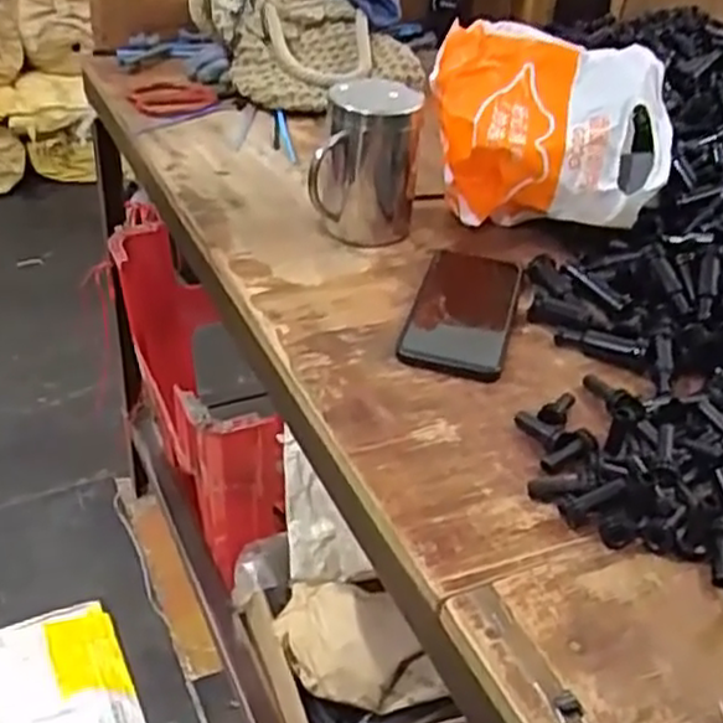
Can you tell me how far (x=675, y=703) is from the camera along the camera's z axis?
1.297 ft

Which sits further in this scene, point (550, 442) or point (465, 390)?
point (465, 390)

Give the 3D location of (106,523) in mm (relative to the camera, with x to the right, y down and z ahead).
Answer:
(-420, 267, 1385)

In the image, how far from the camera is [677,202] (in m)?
0.75

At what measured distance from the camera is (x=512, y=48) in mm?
700

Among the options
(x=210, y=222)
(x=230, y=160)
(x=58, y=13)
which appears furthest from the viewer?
(x=58, y=13)

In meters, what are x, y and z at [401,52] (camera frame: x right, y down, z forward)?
(0.046, -0.361, 0.993)

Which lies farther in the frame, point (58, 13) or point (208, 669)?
point (58, 13)

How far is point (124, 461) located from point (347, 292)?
91.3cm

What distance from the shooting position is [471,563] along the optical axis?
1.486ft

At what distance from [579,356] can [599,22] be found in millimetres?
717

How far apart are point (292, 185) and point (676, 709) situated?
1.870ft

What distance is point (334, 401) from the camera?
0.55m

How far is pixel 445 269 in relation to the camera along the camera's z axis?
2.384ft

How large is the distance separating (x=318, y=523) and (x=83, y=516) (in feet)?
2.24

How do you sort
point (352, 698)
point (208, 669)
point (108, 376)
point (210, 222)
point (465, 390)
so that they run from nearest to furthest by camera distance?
1. point (465, 390)
2. point (210, 222)
3. point (352, 698)
4. point (208, 669)
5. point (108, 376)

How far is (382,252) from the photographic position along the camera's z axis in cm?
70.5

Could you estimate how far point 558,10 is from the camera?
1251mm

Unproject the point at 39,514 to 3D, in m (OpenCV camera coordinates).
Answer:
(-0.524, 0.248, 1.369)

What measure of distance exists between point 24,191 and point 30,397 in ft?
2.44

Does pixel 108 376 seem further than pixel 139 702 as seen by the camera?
Yes

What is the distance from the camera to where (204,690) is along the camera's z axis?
1156 mm

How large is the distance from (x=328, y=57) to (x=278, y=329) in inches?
20.25
